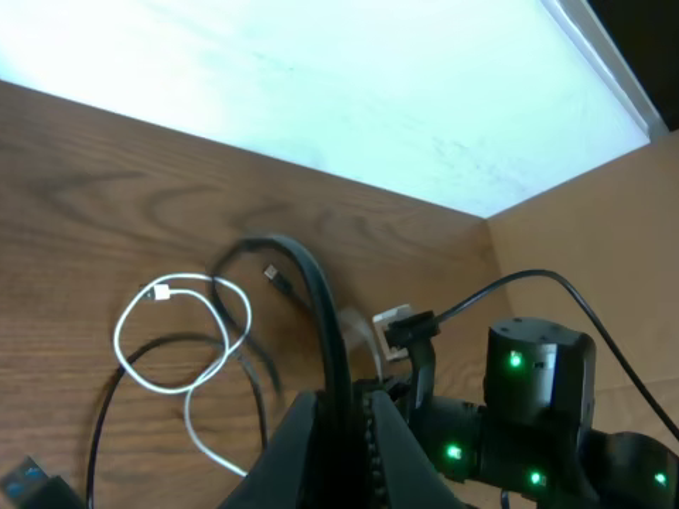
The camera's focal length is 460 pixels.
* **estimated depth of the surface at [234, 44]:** 16.7in
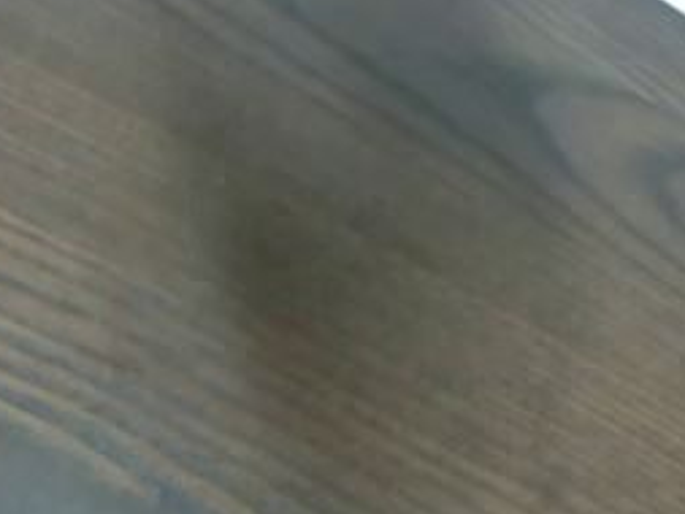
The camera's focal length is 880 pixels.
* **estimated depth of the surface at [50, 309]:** 14.4in
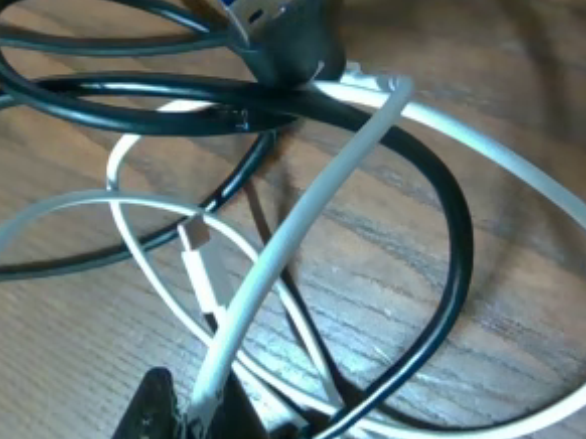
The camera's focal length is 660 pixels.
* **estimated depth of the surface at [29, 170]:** 8.6in
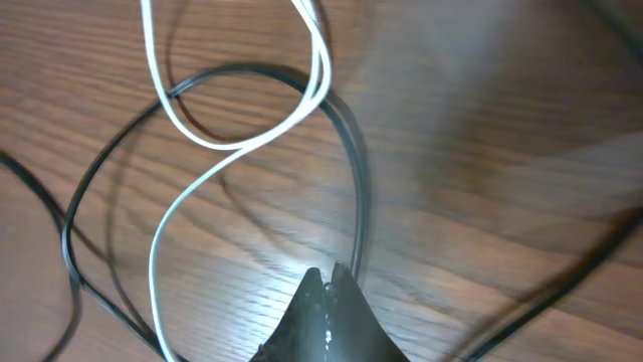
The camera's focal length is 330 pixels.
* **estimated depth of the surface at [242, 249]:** 7.5in
